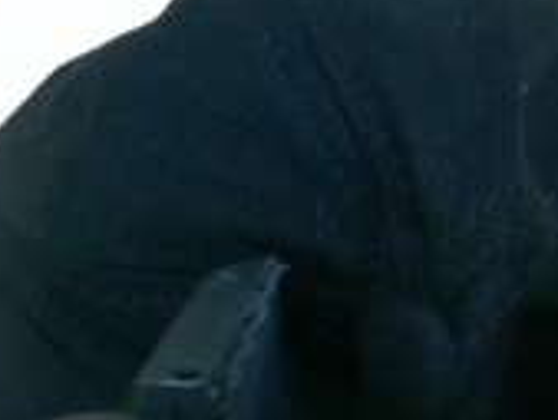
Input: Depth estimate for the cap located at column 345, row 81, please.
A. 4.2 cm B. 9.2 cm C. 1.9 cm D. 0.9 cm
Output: B.
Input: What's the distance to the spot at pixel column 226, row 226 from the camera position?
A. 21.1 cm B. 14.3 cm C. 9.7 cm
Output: C.
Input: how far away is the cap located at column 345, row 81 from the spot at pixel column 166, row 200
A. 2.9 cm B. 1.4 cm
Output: A.
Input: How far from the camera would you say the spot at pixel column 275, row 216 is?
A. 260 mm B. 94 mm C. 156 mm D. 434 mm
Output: B.
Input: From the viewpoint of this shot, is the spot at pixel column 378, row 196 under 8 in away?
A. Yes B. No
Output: A.
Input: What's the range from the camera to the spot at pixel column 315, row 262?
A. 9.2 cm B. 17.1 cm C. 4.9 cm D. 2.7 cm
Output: A.
